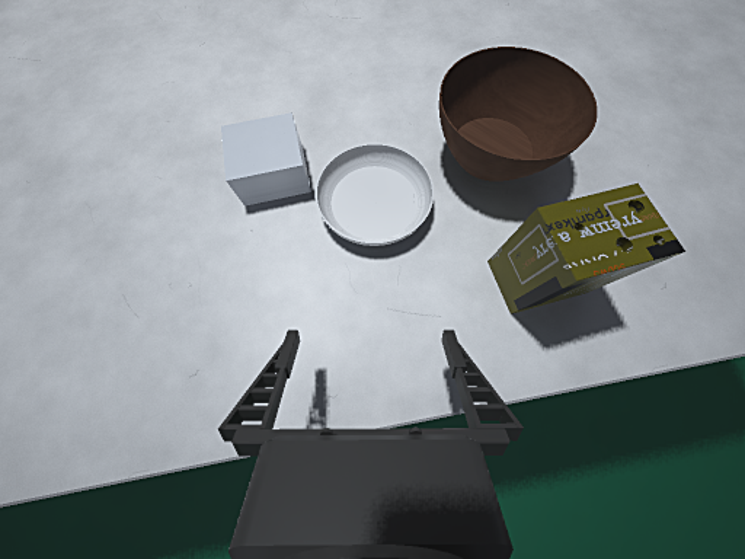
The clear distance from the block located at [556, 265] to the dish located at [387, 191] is 6.1 cm.
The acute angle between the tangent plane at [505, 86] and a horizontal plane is 64 deg.
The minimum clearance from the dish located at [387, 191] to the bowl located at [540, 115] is 2.5 cm.
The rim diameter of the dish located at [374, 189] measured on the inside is 9.7 cm.
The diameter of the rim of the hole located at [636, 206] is 0.9 cm.
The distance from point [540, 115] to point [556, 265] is 18.1 cm.
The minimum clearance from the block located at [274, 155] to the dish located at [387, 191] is 0.9 cm.
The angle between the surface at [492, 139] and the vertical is 90 deg.
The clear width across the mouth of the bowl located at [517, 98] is 11.8 cm.
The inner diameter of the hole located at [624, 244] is 0.9 cm.
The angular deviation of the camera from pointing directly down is 20 deg.
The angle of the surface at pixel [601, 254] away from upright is 90 deg.
